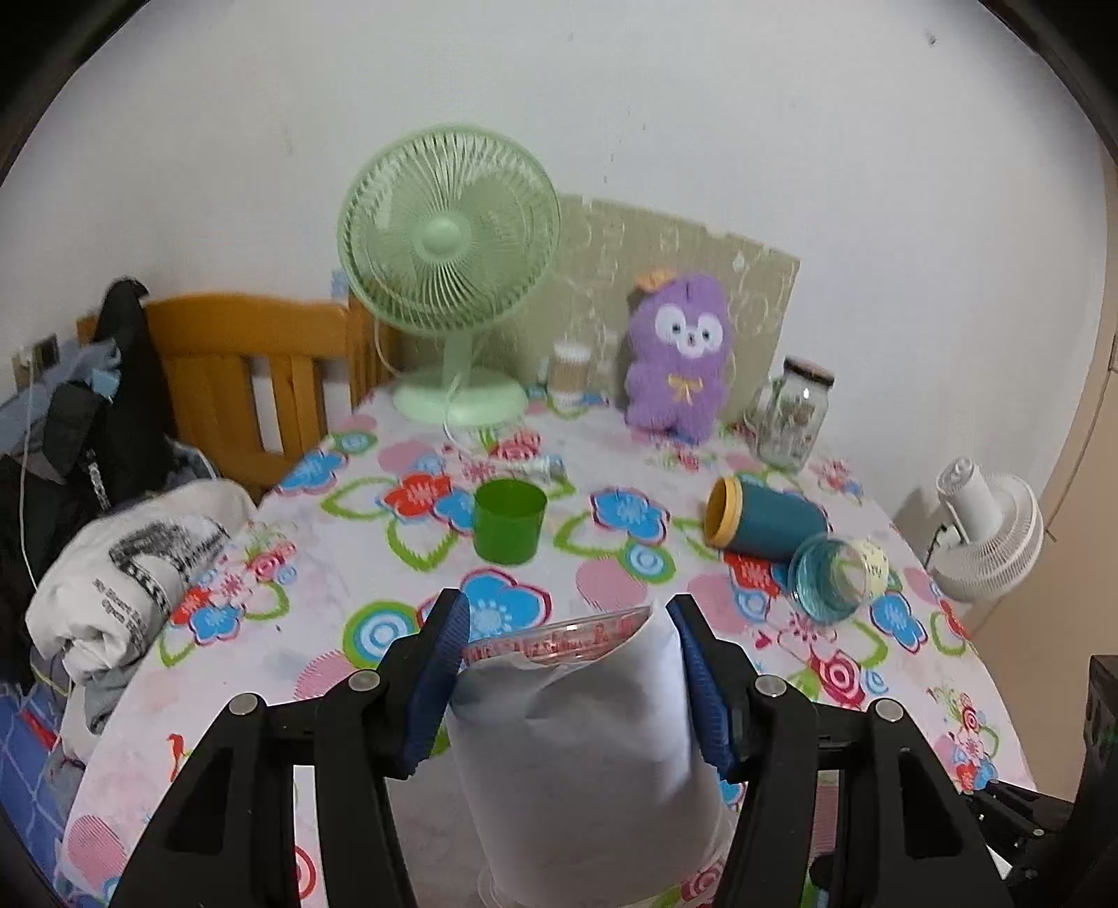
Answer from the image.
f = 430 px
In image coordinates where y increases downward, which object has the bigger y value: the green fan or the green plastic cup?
the green plastic cup
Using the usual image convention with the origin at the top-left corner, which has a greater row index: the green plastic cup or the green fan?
the green plastic cup
